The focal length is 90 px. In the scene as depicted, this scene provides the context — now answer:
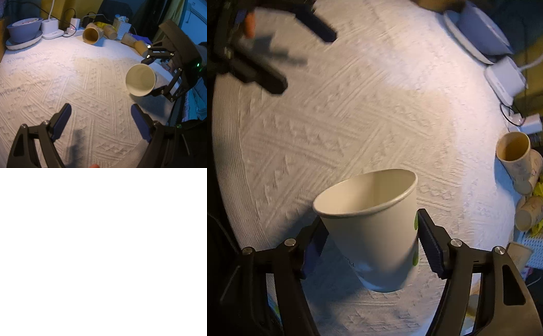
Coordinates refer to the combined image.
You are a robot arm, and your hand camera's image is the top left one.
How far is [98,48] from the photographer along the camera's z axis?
1.078ft

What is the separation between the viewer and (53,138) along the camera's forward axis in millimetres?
58

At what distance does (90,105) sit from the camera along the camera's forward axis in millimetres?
161

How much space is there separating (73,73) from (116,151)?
18.8cm

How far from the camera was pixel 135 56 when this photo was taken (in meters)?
0.390

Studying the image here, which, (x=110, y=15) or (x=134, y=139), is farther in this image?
(x=110, y=15)

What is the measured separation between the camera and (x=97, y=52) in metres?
0.304

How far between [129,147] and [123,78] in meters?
0.180

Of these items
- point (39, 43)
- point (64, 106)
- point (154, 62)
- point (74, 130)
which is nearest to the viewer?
point (64, 106)

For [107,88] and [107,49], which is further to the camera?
[107,49]

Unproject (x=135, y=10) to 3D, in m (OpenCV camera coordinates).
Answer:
(0.363, -0.805, 0.667)

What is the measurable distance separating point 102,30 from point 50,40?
0.811 feet

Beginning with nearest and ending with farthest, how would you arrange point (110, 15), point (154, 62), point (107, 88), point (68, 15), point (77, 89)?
point (77, 89) → point (107, 88) → point (68, 15) → point (154, 62) → point (110, 15)

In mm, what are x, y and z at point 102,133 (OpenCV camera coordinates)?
(-1, 83, 132)

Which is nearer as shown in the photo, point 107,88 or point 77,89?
point 77,89

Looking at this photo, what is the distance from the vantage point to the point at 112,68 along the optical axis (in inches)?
10.31

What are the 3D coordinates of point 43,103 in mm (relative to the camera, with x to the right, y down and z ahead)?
(-105, 36, 127)

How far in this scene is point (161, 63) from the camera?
1.393 feet

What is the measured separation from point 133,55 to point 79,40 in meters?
0.260

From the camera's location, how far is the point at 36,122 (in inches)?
3.95

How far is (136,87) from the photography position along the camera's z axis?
20.1cm

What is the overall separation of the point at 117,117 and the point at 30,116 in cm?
15.9

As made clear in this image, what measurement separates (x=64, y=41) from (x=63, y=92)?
236mm
